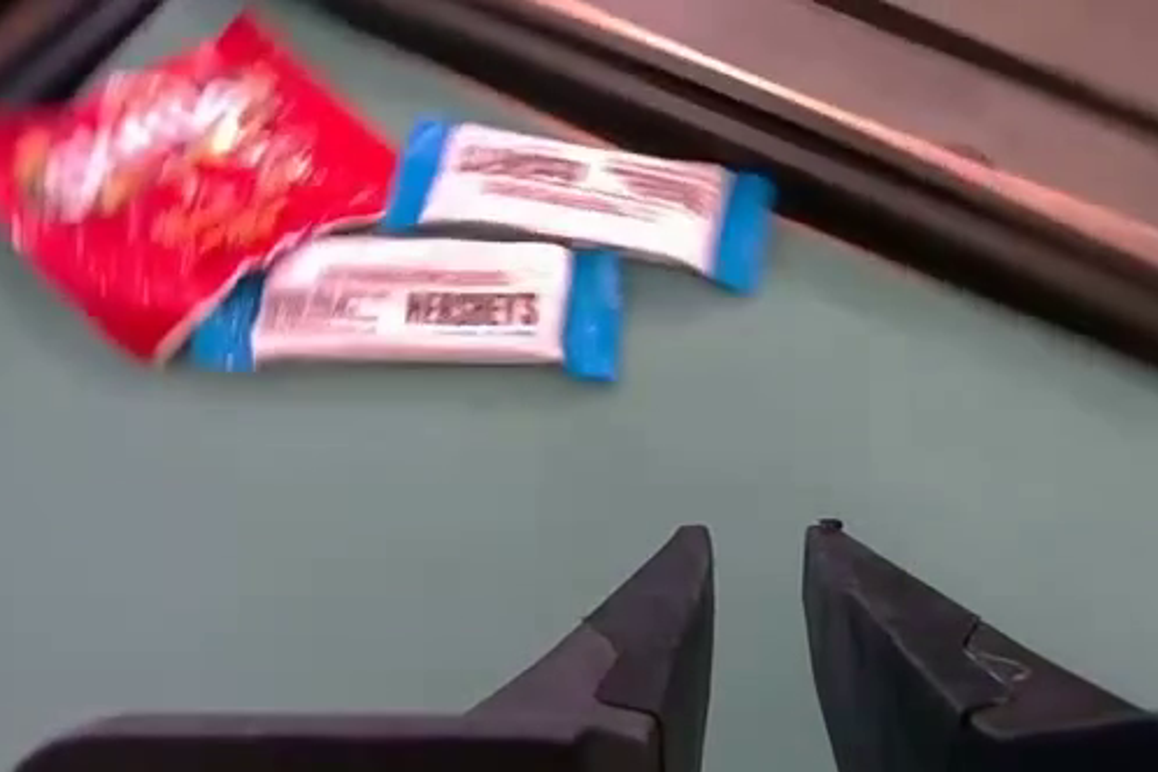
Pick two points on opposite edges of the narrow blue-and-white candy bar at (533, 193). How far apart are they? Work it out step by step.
Actual span ~ 9.7 cm
Endpoints: (399, 169), (768, 236)
Apparent span = sqrt((768 - 399)**2 + (236 - 169)**2) = 375 px
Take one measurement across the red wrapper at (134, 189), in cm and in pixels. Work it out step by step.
Actual span ~ 8.2 cm
Endpoints: (33, 259), (309, 72)
Apparent span = sqrt((309 - 33)**2 + (259 - 72)**2) = 333 px
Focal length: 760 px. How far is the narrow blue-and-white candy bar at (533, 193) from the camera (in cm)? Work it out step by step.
Distance = focal length * actual span / apparent span = 760 * 9.7 / 375 = 19.7 cm
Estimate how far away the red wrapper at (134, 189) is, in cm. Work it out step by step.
Distance = focal length * actual span / apparent span = 760 * 8.2 / 333 = 18.7 cm
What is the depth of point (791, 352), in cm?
18.7
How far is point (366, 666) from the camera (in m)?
0.158
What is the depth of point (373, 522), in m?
0.168
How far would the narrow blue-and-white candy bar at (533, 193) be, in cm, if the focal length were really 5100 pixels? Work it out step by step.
Distance = focal length * actual span / apparent span = 5100 * 9.7 / 375 = 131.9 cm
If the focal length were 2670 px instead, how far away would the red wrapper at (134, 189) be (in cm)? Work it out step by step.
Distance = focal length * actual span / apparent span = 2670 * 8.2 / 333 = 65.7 cm
